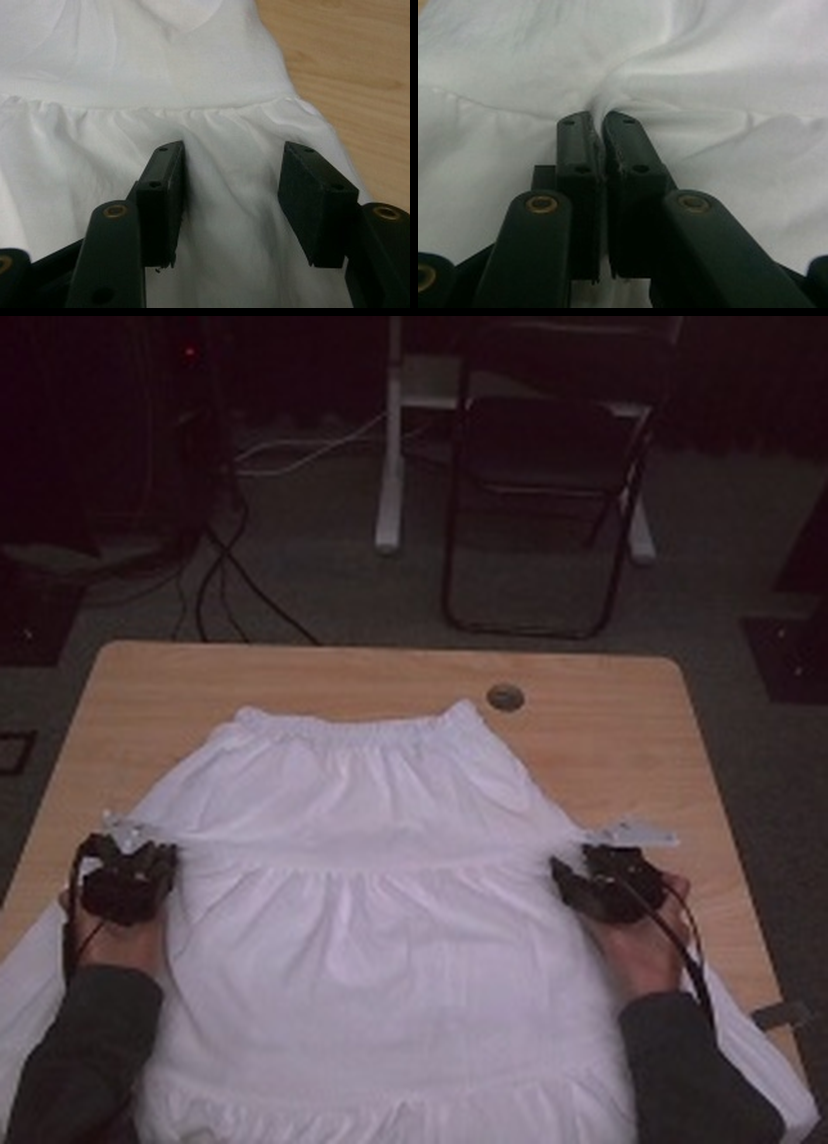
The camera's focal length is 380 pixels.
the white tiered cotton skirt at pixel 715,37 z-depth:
0.13 m
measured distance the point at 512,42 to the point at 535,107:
0.03 m
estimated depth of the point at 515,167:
0.10 m
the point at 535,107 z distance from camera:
0.11 m
